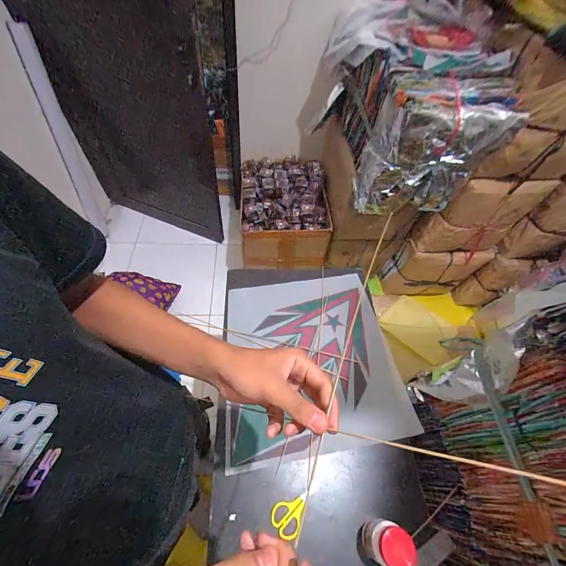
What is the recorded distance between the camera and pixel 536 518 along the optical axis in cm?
44.9

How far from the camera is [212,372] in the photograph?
314 mm

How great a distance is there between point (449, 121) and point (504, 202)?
532mm

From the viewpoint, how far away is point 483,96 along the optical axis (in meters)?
0.839

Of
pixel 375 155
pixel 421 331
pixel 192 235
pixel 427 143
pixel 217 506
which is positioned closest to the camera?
pixel 217 506

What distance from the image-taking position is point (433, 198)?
1047mm

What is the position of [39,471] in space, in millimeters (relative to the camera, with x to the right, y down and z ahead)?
(-165, 128, 186)

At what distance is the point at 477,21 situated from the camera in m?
0.905

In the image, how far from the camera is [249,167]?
1530 mm

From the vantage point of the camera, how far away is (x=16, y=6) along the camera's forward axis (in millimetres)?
1072

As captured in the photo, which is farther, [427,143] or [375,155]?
[375,155]

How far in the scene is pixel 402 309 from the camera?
160.3cm

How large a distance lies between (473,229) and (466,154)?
1.471ft

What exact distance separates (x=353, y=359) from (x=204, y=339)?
448mm

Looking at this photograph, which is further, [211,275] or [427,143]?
[211,275]

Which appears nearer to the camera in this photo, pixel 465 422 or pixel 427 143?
pixel 465 422

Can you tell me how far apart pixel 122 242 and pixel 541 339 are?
205.0 centimetres

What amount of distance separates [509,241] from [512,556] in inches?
51.68

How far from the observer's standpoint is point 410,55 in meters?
0.846

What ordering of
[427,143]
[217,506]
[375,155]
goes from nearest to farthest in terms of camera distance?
[217,506] → [427,143] → [375,155]

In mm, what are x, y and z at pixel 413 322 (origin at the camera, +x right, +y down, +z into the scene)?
(700, 216, 1564)

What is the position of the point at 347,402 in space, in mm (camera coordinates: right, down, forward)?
(141, 264, 630)

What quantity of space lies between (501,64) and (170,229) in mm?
1749
